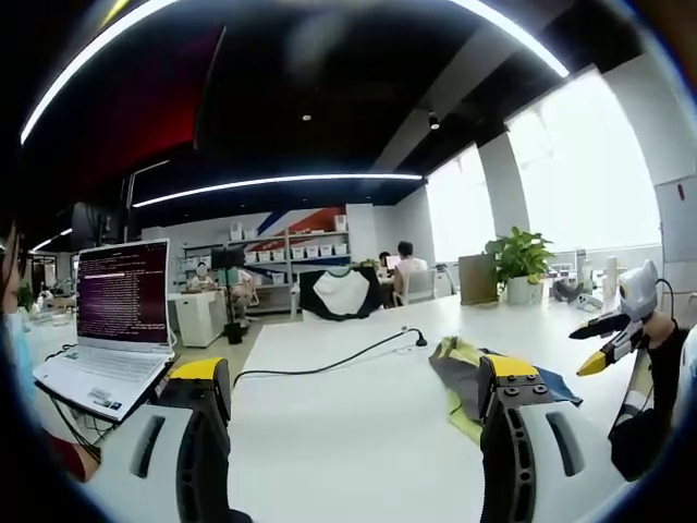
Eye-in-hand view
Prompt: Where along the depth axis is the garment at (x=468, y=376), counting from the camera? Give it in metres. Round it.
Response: Around 0.38 m.

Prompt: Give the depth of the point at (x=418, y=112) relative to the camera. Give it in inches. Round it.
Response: Around 93 in.

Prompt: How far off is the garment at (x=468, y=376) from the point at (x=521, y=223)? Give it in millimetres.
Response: Around 2736 mm.

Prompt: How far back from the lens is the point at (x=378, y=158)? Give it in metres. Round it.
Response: Around 3.71 m.

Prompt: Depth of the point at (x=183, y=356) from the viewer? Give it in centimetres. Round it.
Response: Around 215 cm.

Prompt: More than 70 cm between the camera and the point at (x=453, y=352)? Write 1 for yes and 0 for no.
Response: 0

